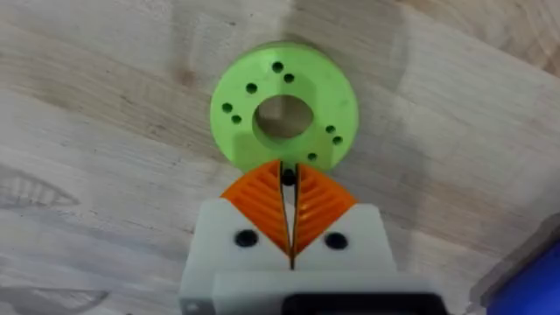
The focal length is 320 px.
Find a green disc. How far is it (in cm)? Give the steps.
Pixel: (283, 69)
Edge pixels: (211, 107), (357, 105)
Apparent size = √((357 − 211)² + (107 − 105)²) = 146 px
Physical size ≈ 8.4 cm
Distance = focal length × physical size ÷ apparent size = 320 × 8.4 ÷ 146 = 18.4 cm
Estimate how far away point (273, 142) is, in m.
0.208
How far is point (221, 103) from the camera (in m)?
0.185
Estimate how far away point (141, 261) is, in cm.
28.0
